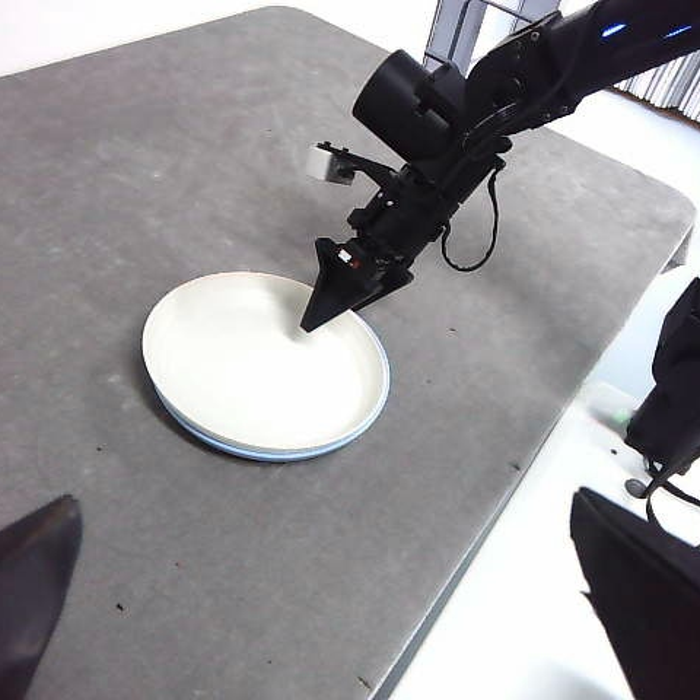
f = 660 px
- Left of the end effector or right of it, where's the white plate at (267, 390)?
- left
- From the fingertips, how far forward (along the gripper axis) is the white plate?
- 39.2 cm
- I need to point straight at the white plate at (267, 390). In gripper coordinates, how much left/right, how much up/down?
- left 5.2 cm, down 14.9 cm
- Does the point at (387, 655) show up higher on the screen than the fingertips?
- no
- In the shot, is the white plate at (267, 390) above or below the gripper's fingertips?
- above
